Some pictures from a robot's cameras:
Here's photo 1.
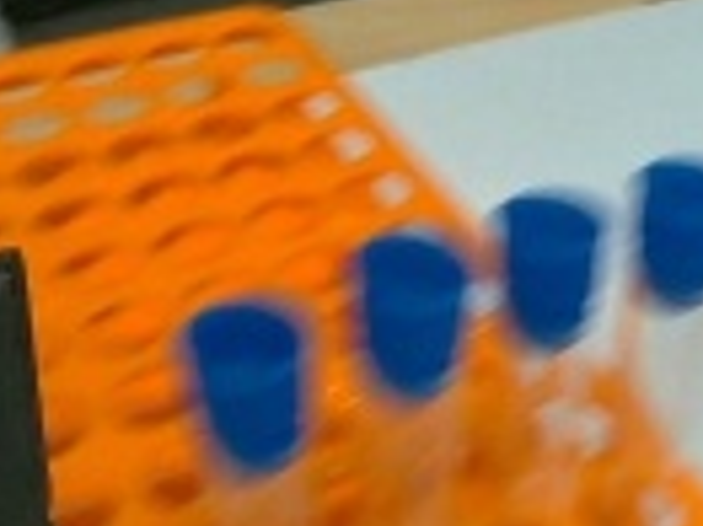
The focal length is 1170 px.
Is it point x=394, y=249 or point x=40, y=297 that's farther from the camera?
Point x=40, y=297.

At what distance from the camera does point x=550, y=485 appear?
20.3 cm.

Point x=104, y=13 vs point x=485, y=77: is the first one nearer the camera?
No.

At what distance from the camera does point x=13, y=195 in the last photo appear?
29.2 cm.

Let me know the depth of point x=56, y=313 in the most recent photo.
25.7 cm.

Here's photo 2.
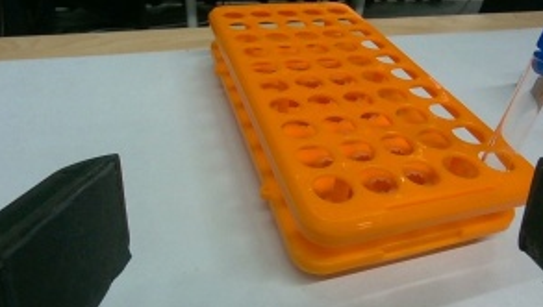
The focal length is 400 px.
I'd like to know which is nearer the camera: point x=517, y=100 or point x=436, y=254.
Point x=517, y=100.

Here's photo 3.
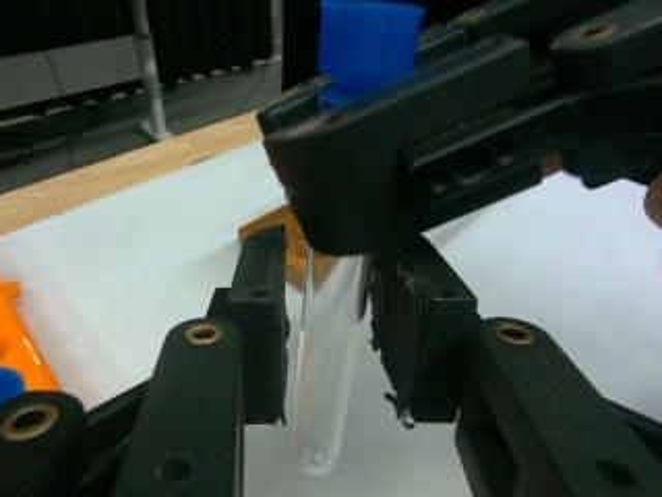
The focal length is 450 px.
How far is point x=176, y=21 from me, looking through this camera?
206.6 cm.

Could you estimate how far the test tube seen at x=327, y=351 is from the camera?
9.7 cm.

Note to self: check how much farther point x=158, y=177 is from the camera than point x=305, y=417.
30.3 cm.

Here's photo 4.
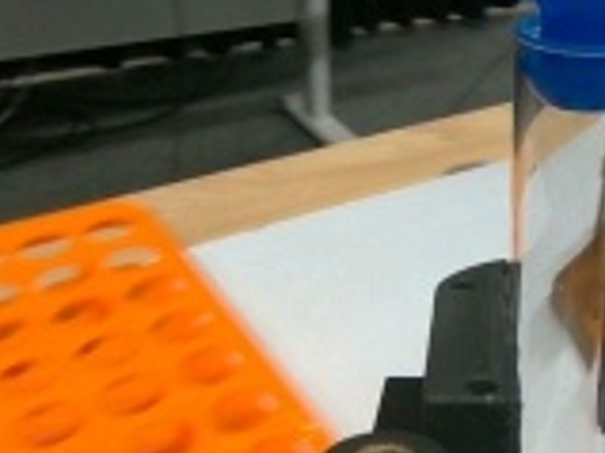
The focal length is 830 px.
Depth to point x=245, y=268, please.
38.6 cm.

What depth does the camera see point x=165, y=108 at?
208.7 cm.

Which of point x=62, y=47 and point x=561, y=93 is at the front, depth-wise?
Point x=561, y=93.

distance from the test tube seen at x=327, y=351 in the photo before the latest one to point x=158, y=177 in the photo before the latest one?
37.4 cm.

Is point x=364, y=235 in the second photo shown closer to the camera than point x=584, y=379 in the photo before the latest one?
No.

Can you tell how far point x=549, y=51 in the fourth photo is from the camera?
6.2 cm.

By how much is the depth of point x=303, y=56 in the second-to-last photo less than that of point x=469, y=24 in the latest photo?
123.2 cm.

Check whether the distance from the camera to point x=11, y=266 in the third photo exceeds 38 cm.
No.

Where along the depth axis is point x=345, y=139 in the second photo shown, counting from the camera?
20.3 cm.

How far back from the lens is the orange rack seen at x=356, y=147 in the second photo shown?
20.3 cm.

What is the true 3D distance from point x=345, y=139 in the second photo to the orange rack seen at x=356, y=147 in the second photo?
0.7 cm.

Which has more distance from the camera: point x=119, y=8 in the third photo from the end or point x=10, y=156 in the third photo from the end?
Point x=119, y=8 in the third photo from the end.

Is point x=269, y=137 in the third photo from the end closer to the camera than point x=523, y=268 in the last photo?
No.

